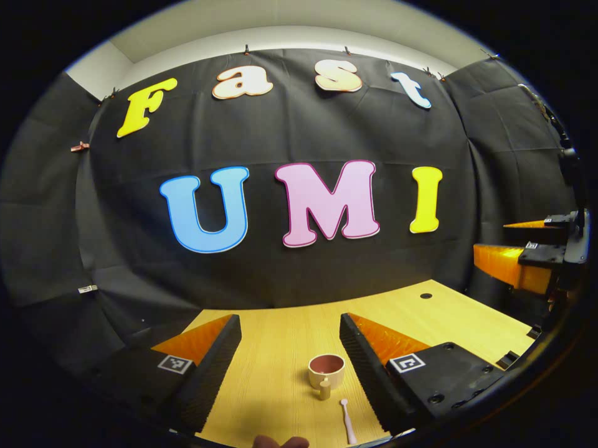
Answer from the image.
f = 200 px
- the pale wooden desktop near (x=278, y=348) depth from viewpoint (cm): 48.3
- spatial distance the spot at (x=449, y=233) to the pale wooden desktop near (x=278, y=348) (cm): 86.9
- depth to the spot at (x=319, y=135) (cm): 62.0
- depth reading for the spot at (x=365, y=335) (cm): 10.5
